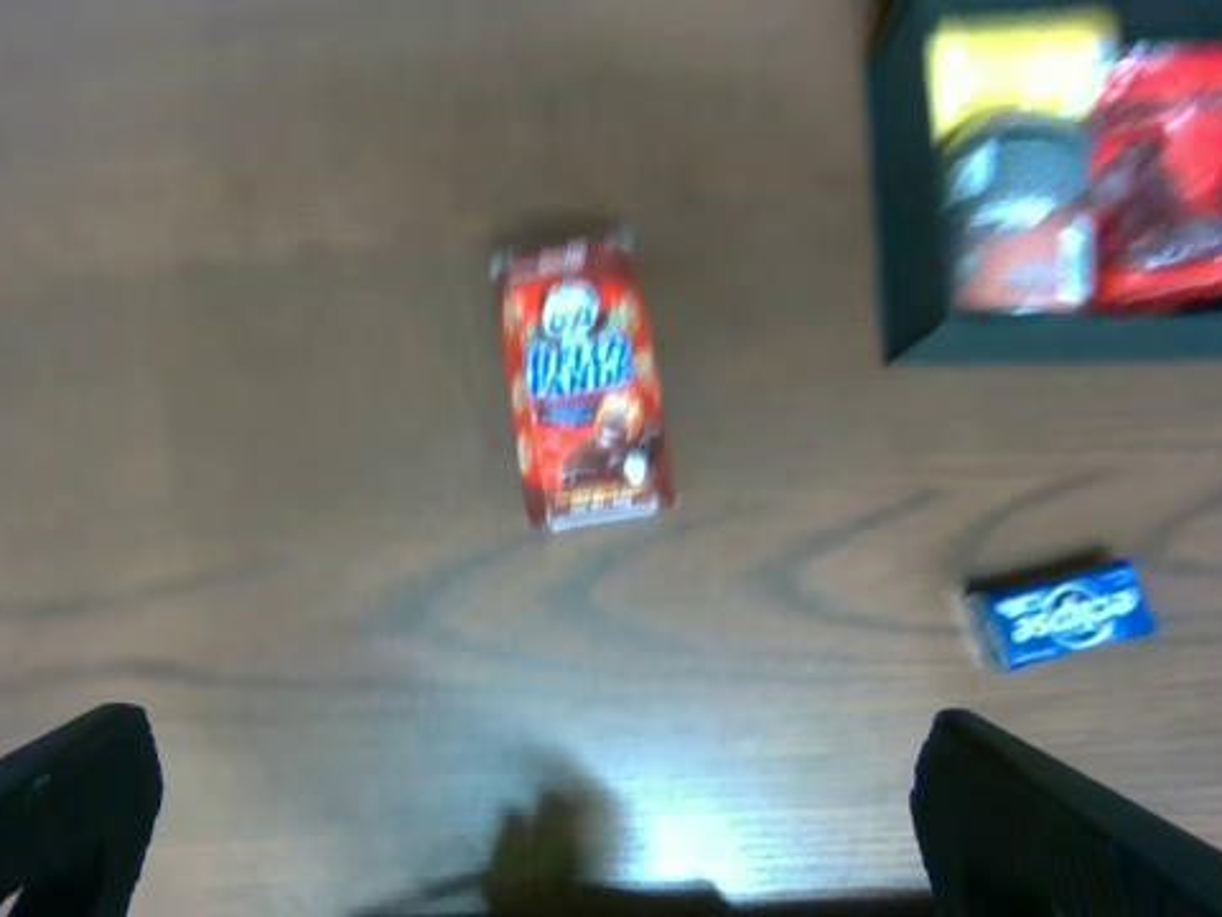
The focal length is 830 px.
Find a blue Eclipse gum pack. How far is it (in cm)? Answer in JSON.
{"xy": [1078, 610], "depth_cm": 40.9}
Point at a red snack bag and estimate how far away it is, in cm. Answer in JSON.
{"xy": [586, 403], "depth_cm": 42.2}
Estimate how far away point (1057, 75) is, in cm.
40.8
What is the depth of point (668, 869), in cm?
42.8
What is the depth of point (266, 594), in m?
0.465
